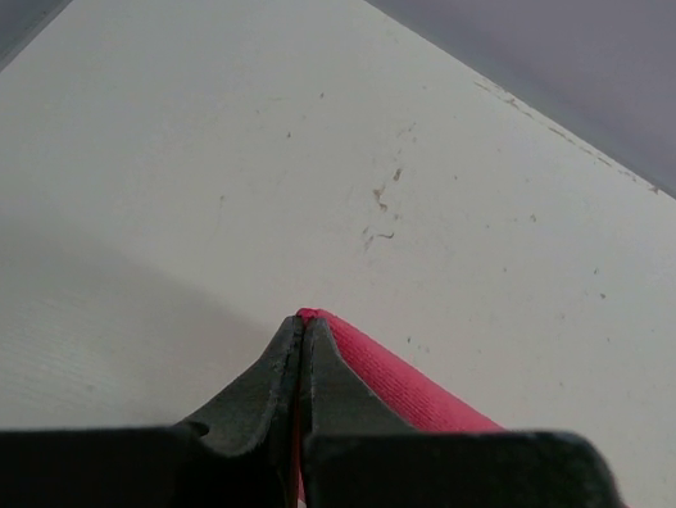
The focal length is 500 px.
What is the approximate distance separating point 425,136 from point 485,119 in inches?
3.75

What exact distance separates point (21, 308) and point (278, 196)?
0.635ft

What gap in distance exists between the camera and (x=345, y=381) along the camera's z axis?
95mm

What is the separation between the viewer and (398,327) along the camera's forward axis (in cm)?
40.2

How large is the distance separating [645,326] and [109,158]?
0.54 m

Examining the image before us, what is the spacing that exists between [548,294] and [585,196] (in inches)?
6.13

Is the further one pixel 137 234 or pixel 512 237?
pixel 512 237

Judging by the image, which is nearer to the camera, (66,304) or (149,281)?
(66,304)

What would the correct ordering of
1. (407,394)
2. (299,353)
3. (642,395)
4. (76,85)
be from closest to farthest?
1. (299,353)
2. (407,394)
3. (76,85)
4. (642,395)

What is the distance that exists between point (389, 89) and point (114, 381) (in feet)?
1.20

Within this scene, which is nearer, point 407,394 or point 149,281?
point 407,394

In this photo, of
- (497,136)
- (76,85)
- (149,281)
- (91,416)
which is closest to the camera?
(91,416)

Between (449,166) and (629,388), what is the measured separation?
0.28 metres

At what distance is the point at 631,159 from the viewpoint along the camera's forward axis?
2.136 ft

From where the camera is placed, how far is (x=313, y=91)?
46.0 centimetres

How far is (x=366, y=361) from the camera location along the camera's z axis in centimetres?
16.7

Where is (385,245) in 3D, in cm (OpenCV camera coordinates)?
(4.0, -0.7, 42.7)

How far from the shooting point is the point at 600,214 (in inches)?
22.37

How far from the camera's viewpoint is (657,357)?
0.52 metres

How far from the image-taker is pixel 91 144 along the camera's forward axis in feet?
1.16

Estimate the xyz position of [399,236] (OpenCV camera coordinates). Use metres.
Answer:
(0.054, -0.015, 0.437)

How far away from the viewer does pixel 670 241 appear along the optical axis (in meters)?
0.60

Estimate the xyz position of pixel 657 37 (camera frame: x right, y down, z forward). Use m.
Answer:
(0.338, -0.228, 0.518)
